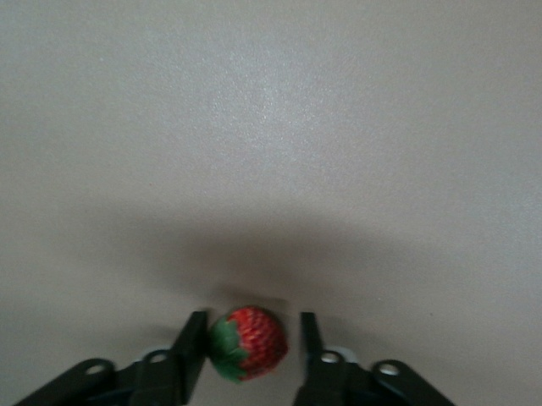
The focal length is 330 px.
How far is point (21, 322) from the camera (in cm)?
16.0
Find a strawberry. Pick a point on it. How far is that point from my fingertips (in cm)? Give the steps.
Where the fingertips would meet: pixel (253, 330), depth ≈ 16.4 cm
Strawberry: pixel (247, 338), depth ≈ 13.6 cm
Ahead = object depth - fingertip depth = 13.6 - 16.4 = -2.8 cm
Right of the fingertips ≈ 0.0 cm
Down from the fingertips ≈ -0.7 cm
Straight-line distance = √(ahead² + right² + down²) = √((-2.8)² + 0.0² + (-0.7)²) = 2.9 cm
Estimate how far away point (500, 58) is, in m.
0.153
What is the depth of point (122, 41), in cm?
15.0
